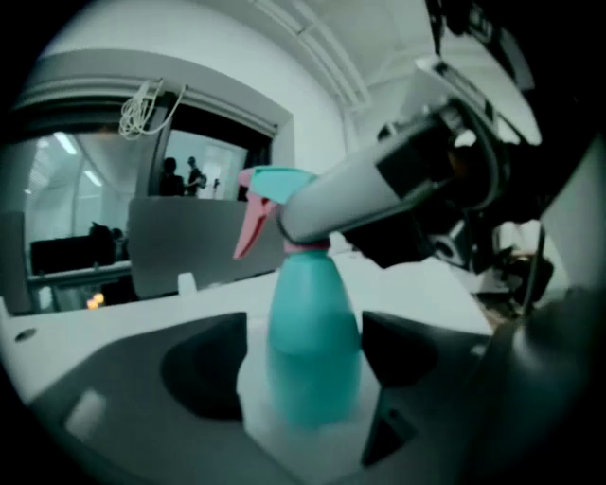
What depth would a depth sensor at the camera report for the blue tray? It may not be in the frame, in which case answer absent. absent
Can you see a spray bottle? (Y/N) Y
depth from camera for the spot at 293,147 854 millimeters
